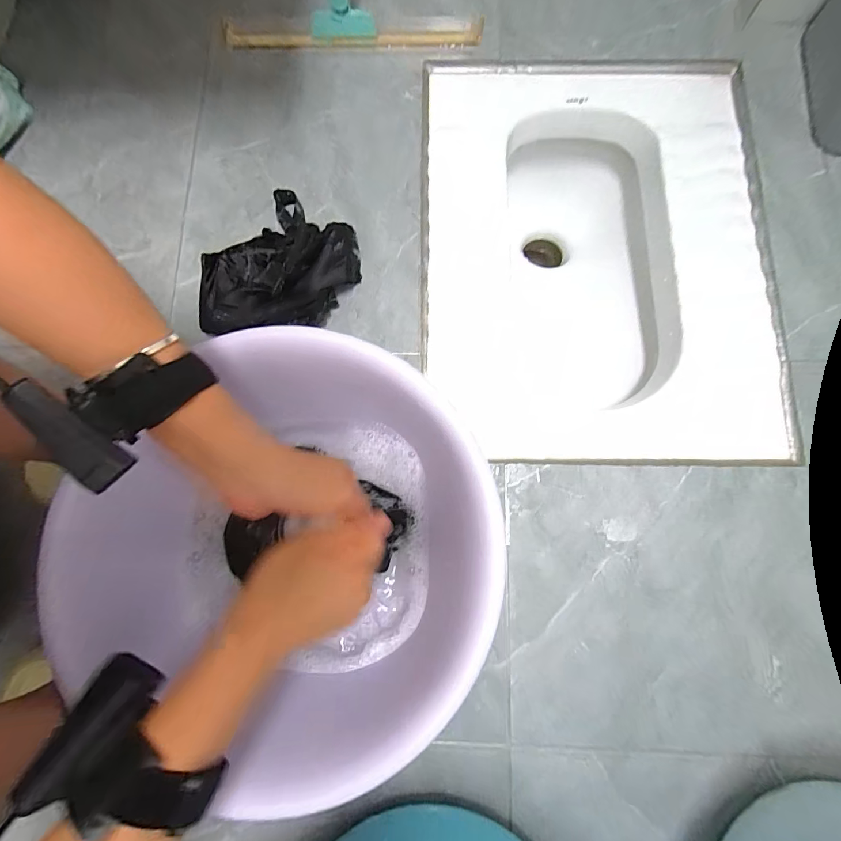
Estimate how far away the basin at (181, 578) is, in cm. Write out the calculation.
Edges: (272, 326), (272, 821)
Physical size ≈ 46.4 cm
Apparent size = 821 − 326 = 495 px
Focal length ≈ 400 px
Distance = focal length × physical size ÷ apparent size = 400 × 46.4 ÷ 495 = 37.5 cm
